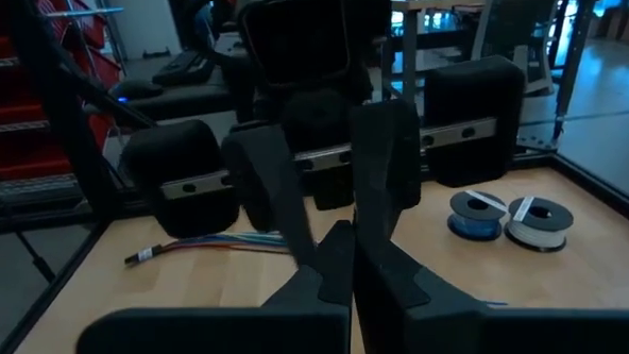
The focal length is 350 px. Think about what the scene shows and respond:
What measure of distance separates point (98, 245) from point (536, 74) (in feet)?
7.519

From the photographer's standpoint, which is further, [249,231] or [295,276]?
[249,231]

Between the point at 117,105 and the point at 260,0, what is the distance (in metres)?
0.418

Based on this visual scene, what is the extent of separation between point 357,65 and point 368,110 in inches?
1.16

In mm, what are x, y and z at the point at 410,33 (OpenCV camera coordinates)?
(577, -858, 2034)

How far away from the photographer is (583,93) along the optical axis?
10.161 ft

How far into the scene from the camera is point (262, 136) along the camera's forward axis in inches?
6.09

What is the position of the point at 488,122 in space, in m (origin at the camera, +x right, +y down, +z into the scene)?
(0.086, -0.027, 0.167)

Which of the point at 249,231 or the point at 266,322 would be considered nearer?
the point at 266,322

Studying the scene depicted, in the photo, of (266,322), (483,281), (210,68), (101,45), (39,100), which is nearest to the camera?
(266,322)

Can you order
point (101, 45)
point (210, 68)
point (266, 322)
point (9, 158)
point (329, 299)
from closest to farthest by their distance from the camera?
1. point (266, 322)
2. point (329, 299)
3. point (210, 68)
4. point (9, 158)
5. point (101, 45)

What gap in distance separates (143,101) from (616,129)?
3.083 meters

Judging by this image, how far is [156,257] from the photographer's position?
18.11 inches

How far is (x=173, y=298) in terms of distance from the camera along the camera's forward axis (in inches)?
15.59

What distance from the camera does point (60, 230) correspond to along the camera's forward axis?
1.816ft

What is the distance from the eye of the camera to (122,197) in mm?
551

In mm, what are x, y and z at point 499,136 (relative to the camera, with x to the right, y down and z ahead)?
(94, -20, 171)

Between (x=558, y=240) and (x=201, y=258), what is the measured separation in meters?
0.437

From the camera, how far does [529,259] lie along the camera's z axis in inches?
15.28

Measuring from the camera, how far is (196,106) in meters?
0.871

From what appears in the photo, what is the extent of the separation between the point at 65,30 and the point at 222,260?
217.3 centimetres

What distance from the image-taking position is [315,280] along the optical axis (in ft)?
0.219

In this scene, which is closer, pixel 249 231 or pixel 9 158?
pixel 249 231
